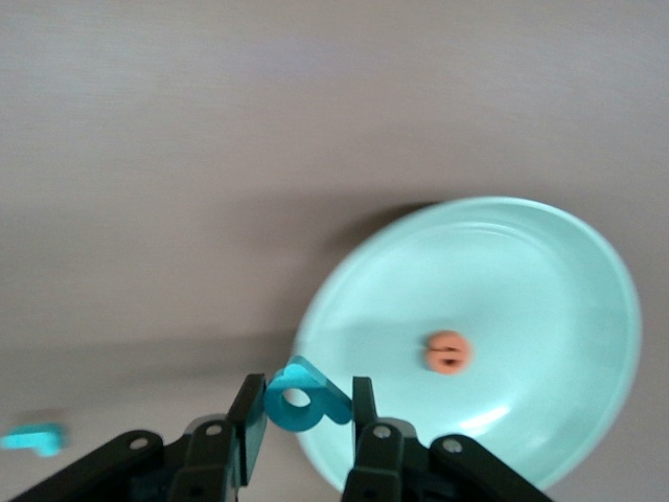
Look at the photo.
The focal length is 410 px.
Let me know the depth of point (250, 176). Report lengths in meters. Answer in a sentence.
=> The camera sees point (250, 176) at a depth of 0.205m.
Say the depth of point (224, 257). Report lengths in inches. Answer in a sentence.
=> From where the picture was taken, point (224, 257) is about 8.4in away.
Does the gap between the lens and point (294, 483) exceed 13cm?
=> yes
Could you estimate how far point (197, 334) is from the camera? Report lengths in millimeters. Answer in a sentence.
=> Point (197, 334) lies at roughly 223mm from the camera.
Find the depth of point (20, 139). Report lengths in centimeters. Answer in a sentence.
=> In this image, the depth of point (20, 139) is roughly 18.8cm.
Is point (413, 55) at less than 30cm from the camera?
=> yes
